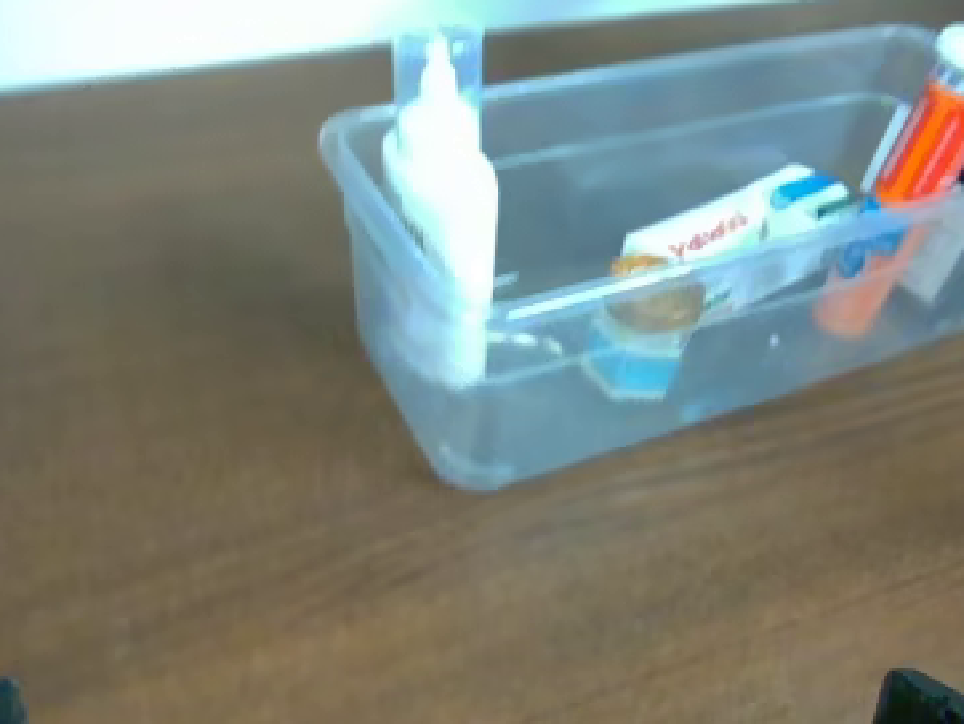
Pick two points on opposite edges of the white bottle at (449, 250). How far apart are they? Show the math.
Real size ≈ 11.1 cm
Opposite edges: (426, 58), (466, 385)
Apparent size = √((466 - 426)² + (385 - 58)²) = 329 px
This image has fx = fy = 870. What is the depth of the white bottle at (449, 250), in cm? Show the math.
Distance = focal length · real size / apparent size = 870 · 11.1 / 329 = 29.4 cm
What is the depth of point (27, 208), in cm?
45.4
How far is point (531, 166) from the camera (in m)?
0.39
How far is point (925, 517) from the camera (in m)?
0.34
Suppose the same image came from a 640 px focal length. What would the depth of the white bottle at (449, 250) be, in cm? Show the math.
Distance = focal length · real size / apparent size = 640 · 11.1 / 329 = 21.6 cm
